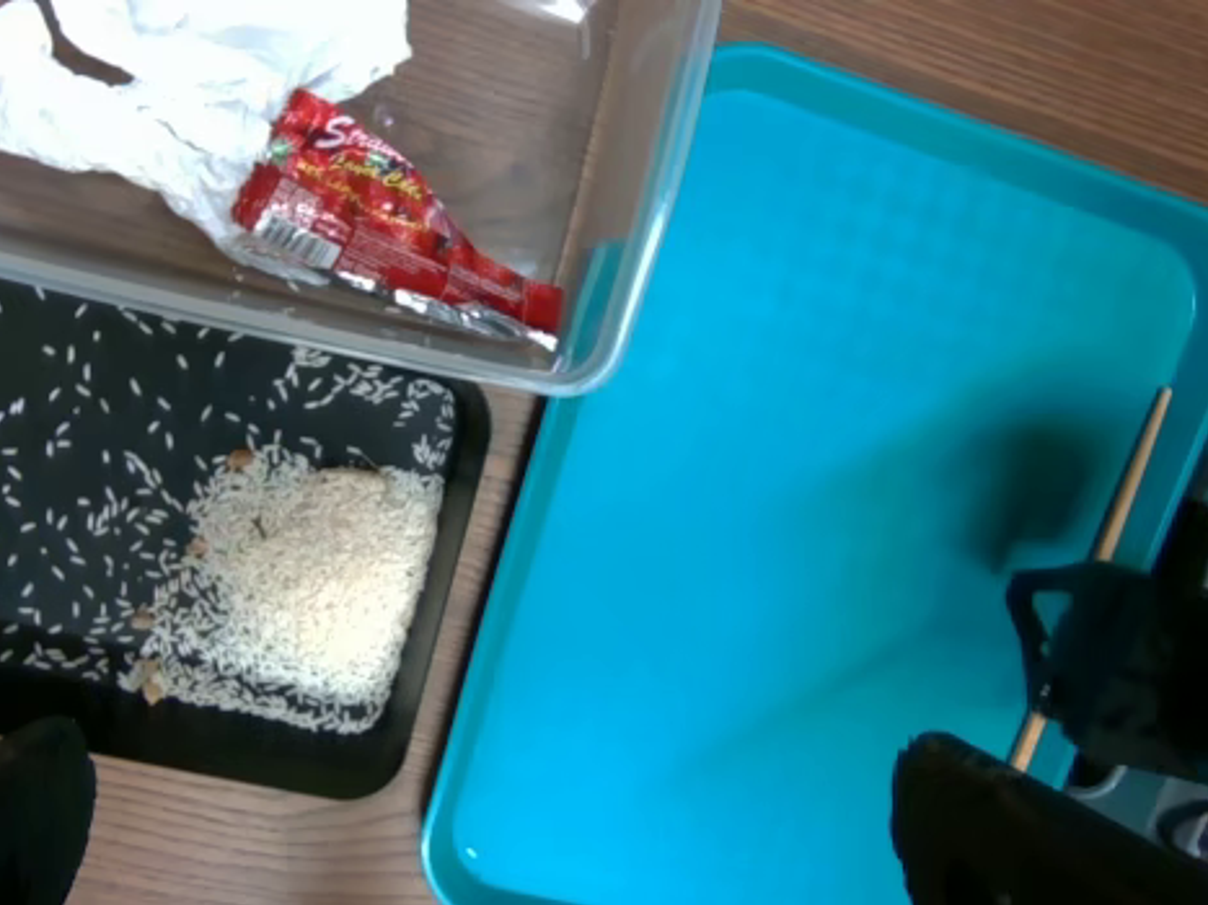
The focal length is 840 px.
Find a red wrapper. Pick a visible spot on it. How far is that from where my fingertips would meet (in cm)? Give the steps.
Where the fingertips would meet: pixel (488, 766), depth ≈ 9.5 cm
Red wrapper: pixel (342, 210), depth ≈ 32.5 cm
Forward = object depth − fingertip depth = 32.5 − 9.5 = 23.0 cm
Right of the fingertips ≈ -5.9 cm
Down from the fingertips ≈ -13.3 cm
Total distance = √(forward² + right² + down²) = √(23.0² + (-5.9)² + (-13.3)²) = 27.2 cm
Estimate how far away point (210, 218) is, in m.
0.32
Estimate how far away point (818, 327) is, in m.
0.38
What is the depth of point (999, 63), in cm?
36.8
